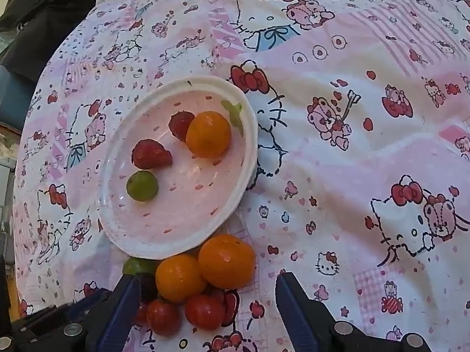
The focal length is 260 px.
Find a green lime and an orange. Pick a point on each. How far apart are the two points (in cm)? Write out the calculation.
Green lime: pixel (142, 185), depth ≈ 26.2 cm
Orange: pixel (226, 259), depth ≈ 18.3 cm
Offset in the image plane ≈ 10.1 cm
Depth offset = 26.2 - 18.3 = 7.9 cm
Distance = √(offset in the image plane² + depth offset²) = √(10.1² + 7.9²) = 12.8 cm
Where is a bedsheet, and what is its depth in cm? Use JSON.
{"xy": [392, 63], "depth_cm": 15.1}
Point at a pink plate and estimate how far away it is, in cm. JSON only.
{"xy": [200, 192], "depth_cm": 24.9}
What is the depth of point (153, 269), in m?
0.229
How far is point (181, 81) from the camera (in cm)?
27.0
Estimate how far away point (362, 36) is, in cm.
16.9
